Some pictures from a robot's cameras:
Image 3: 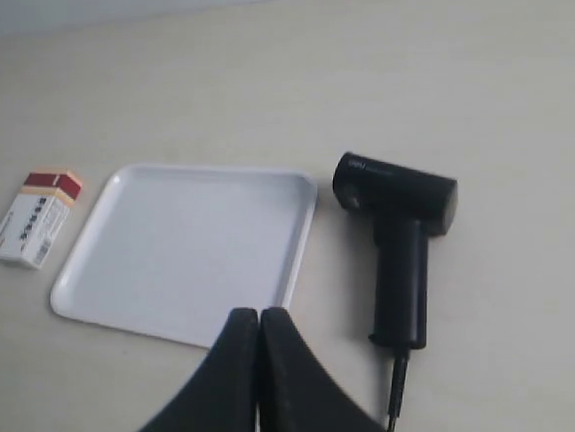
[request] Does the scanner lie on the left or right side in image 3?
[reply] right
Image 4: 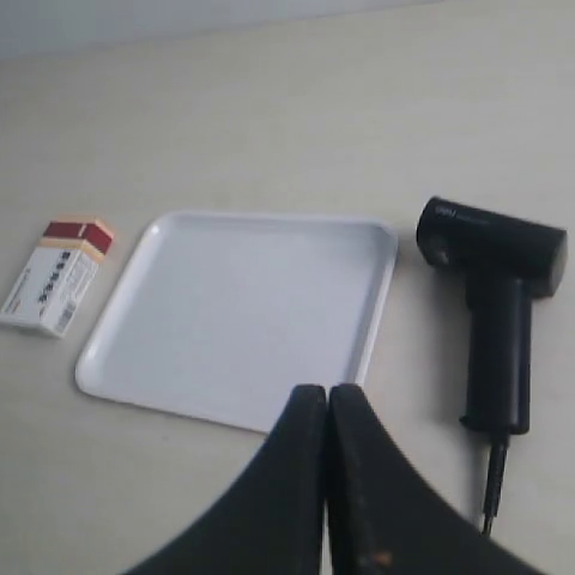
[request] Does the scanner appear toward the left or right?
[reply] right
